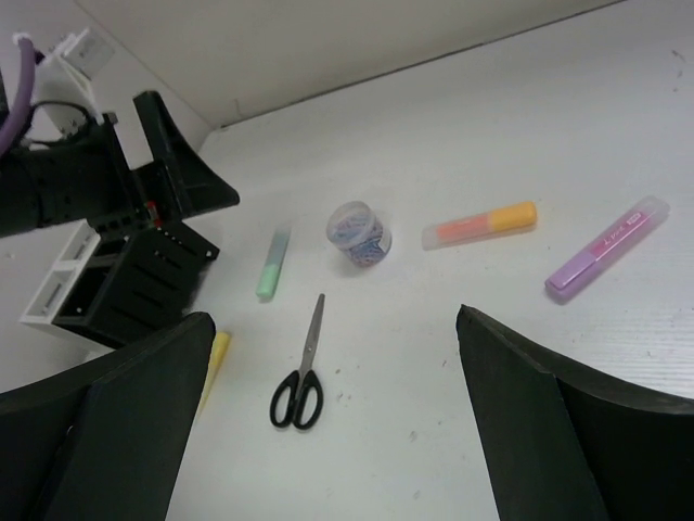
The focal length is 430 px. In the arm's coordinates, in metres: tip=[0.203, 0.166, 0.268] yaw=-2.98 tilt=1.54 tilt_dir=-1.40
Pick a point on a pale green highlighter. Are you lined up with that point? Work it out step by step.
Pale green highlighter: pixel (266, 288)
Going straight down, the gripper lands at: (514, 465)
Offset right in the picture ≈ -0.252 m
Offset up in the picture ≈ 0.242 m
Picture right, in the arm's axes = (cos(yaw), sin(yaw)) = (cos(-2.98), sin(-2.98)) = (-0.987, -0.161)
Picture up, in the arm's axes = (-sin(yaw), cos(yaw)) = (0.161, -0.987)
Move = offset right · picture right + offset up · picture up = -0.252 · (-0.987, -0.161) + 0.242 · (0.161, -0.987) = (0.288, -0.198) m
Target = tip + move = (0.203, 0.166) + (0.288, -0.198) = (0.491, -0.032) m
Length of the move = √(0.288² + (-0.198)²) = 0.349 m
Lined up (within 0.02 m)? 0.349 ≥ 0.02, so no
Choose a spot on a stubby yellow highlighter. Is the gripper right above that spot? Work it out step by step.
Stubby yellow highlighter: pixel (518, 216)
Going straight down, the gripper lands at: (514, 465)
Offset right in the picture ≈ 0.061 m
Offset up in the picture ≈ 0.211 m
Picture right, in the arm's axes = (cos(yaw), sin(yaw)) = (cos(-2.98), sin(-2.98)) = (-0.987, -0.161)
Picture up, in the arm's axes = (-sin(yaw), cos(yaw)) = (0.161, -0.987)
Move = offset right · picture right + offset up · picture up = 0.061 · (-0.987, -0.161) + 0.211 · (0.161, -0.987) = (-0.026, -0.218) m
Target = tip + move = (0.203, 0.166) + (-0.026, -0.218) = (0.177, -0.052) m
Length of the move = √((-0.026)² + (-0.218)²) = 0.220 m
Lined up (within 0.02 m)? 0.220 ≥ 0.02, so no
